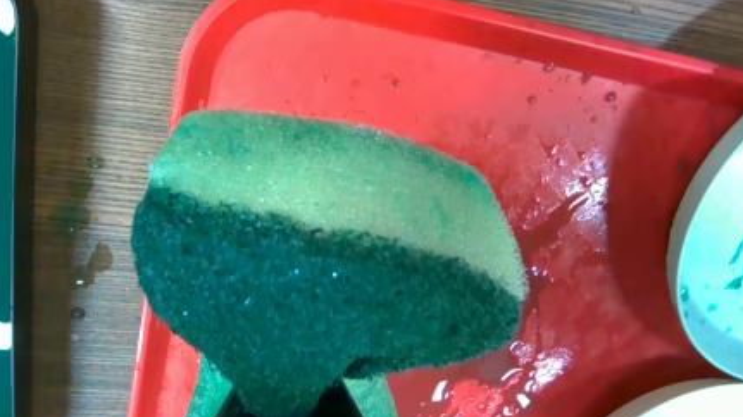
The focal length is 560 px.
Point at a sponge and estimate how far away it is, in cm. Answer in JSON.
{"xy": [328, 259], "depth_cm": 6.7}
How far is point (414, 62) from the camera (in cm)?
23.8
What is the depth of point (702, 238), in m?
0.265
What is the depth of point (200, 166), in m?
0.070
